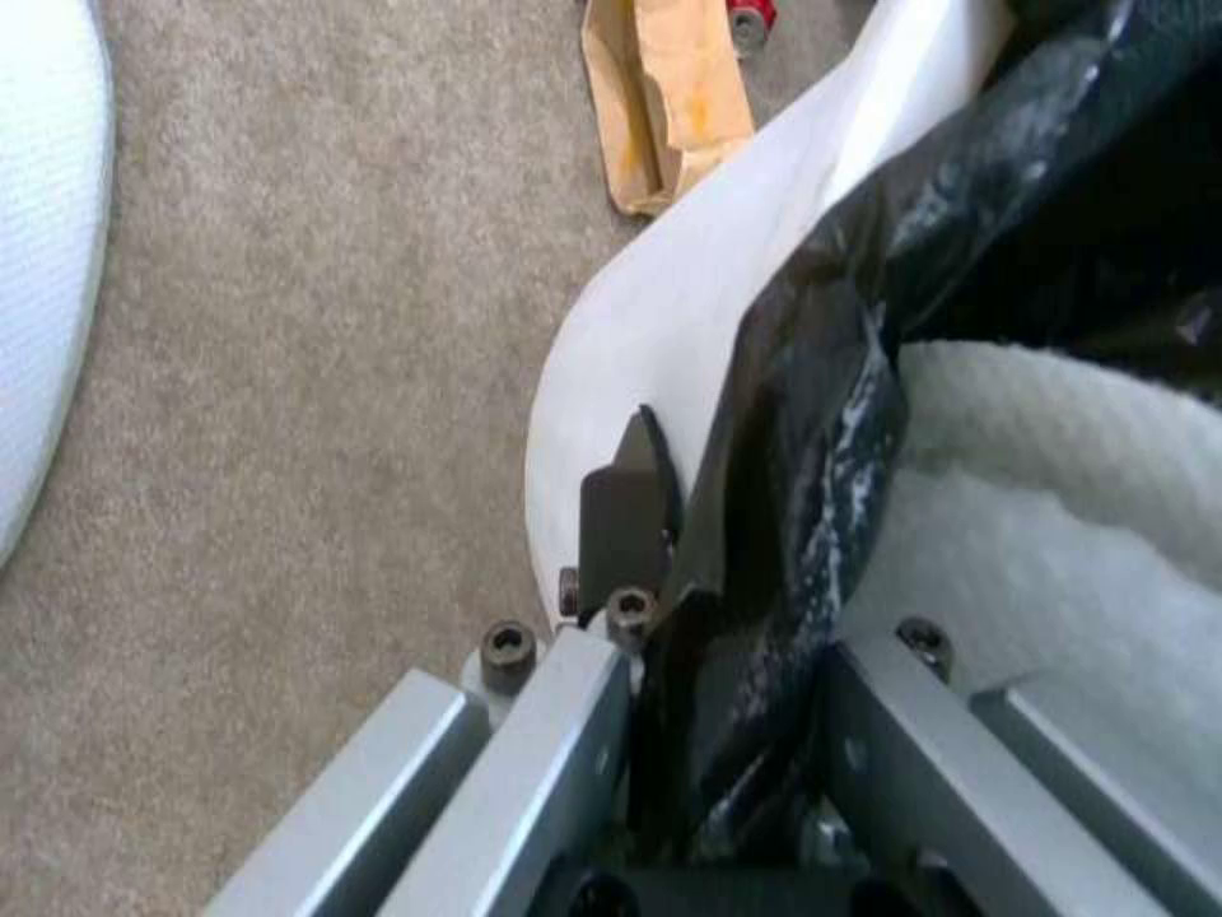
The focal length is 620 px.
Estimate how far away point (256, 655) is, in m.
0.29
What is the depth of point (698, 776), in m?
0.08
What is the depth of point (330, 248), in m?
0.36
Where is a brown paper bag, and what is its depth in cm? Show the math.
Location: (670, 103)
Opposite edges: (595, 114), (744, 87)
Size in the image = sqrt((744 - 595)**2 + (114 - 87)**2) = 151 px
Physical size ~ 12.1 cm
Distance = focal length * physical size / size in the image = 620 * 12.1 / 151 = 49.7 cm
